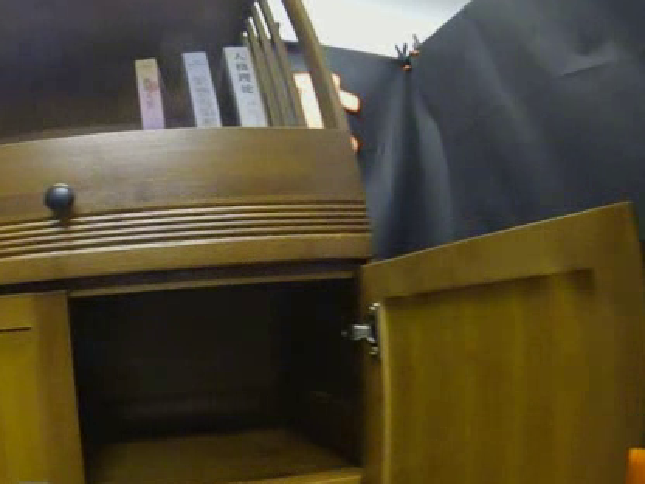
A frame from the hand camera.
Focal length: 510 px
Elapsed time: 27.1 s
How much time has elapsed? 27.1 s
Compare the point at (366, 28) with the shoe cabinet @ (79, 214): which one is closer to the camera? the shoe cabinet @ (79, 214)
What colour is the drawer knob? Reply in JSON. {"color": "black"}
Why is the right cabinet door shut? It isn't shut; it's wide open.
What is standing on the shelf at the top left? Those are three upright books.
